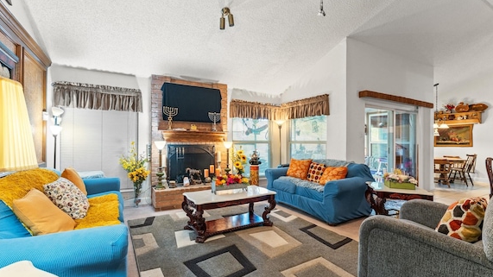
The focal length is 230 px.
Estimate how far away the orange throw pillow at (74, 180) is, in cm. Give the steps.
Opposite edges: (61, 173), (87, 193)
Physical span ≈ 37.9 cm
Span in pixels = √((87 − 61)² + (193 − 173)²) = 33 px
Depth = focal length × physical span ÷ span in pixels = 230 × 37.9 ÷ 33 = 264.2 cm
